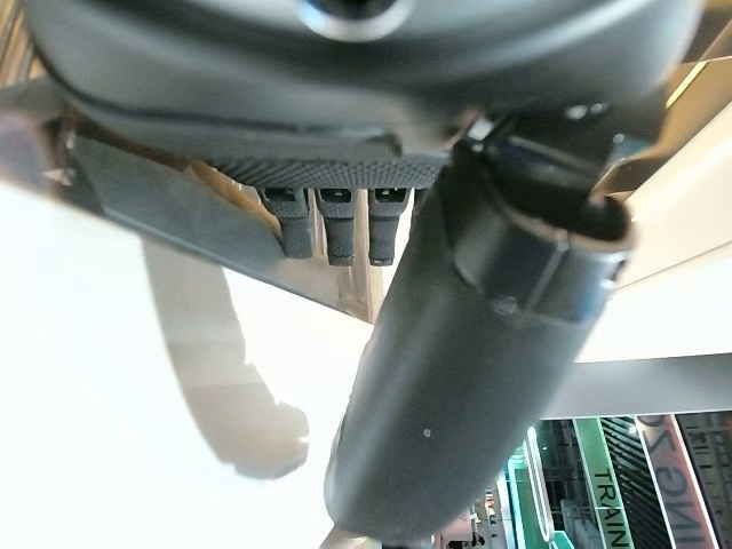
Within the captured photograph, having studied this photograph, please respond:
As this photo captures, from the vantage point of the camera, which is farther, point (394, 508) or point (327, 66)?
point (394, 508)

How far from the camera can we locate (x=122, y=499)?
2.68 inches

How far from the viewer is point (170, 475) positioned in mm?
77

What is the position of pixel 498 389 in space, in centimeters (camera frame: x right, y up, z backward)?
(2.1, -1.8, -6.3)

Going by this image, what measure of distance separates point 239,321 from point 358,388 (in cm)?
4.3

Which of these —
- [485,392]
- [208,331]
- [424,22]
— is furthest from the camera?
[208,331]

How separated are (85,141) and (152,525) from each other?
0.081 meters

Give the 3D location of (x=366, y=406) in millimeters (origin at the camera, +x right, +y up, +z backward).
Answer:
(-3, -25, -76)

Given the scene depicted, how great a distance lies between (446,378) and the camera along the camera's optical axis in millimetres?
64

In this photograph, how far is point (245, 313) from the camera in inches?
4.04

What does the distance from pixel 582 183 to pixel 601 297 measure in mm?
19

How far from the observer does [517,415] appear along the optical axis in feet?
0.216

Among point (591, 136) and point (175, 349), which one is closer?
point (591, 136)

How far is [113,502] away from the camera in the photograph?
66 millimetres

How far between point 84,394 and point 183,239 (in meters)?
0.041

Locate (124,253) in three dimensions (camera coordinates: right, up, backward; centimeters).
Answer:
(-5.1, 0.8, -7.1)

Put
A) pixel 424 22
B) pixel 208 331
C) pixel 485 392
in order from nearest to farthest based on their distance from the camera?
pixel 424 22, pixel 485 392, pixel 208 331

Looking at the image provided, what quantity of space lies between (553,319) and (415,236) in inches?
1.08

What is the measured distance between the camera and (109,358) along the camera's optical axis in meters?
0.064

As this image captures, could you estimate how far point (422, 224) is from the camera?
6.4 cm

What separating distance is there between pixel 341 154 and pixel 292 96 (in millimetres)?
14

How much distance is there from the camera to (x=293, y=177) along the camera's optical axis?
0.272ft
